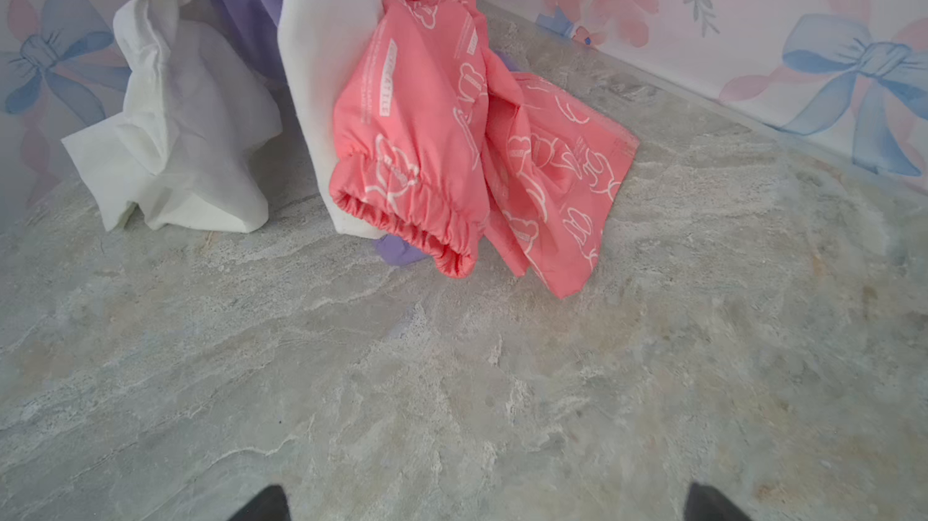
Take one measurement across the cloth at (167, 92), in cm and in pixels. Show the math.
Physical span ≈ 18.4 cm
Edges: (67, 149), (237, 54)
Span in pixels = sqrt((237 - 67)^2 + (149 - 54)^2) = 195 px
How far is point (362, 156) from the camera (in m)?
0.247
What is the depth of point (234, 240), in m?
0.417
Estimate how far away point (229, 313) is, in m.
0.386
